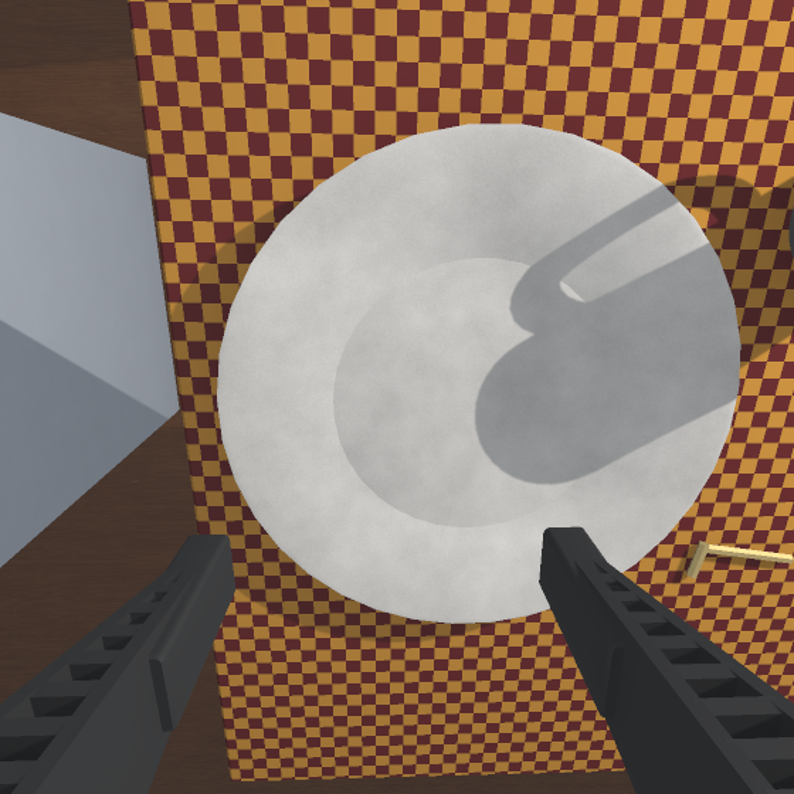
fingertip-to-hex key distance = 290 millimetres
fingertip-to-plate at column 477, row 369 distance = 167 millimetres
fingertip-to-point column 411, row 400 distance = 161 millimetres
